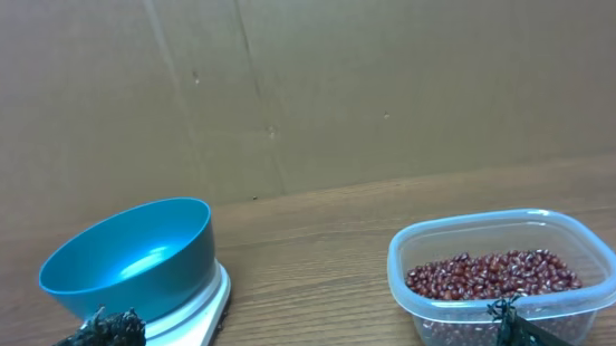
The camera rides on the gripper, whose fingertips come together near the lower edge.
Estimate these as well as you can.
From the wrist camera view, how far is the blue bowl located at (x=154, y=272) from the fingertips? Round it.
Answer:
26 centimeters.
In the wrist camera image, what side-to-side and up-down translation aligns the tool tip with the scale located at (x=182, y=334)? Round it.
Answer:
Left by 13 centimeters, then down by 19 centimeters.
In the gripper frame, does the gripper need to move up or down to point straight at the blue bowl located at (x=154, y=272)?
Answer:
Down.
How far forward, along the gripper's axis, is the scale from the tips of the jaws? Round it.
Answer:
19 centimeters.
